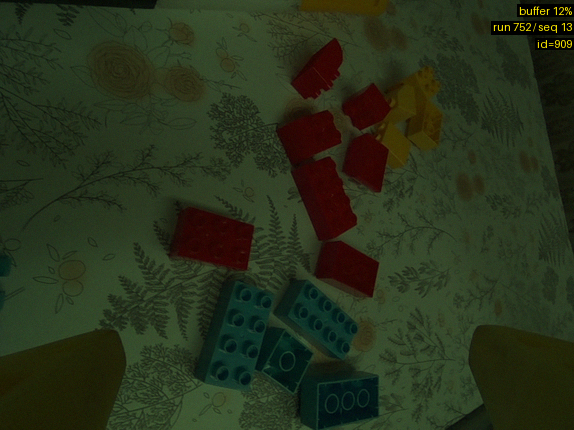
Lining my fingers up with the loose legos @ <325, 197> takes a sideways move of 2.6 cm to the right.
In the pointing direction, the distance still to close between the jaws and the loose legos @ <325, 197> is 19.2 cm.
